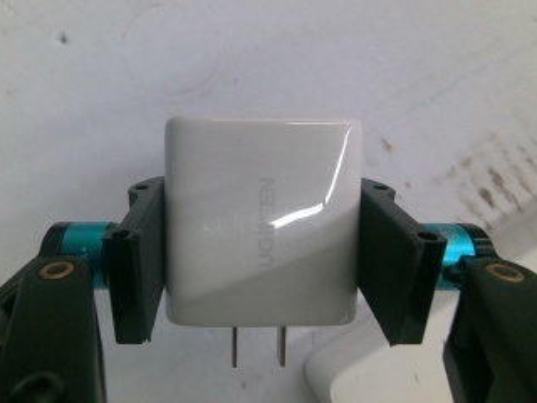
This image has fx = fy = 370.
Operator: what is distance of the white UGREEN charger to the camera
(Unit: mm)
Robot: 92mm.
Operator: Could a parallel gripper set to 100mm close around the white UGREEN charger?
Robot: yep
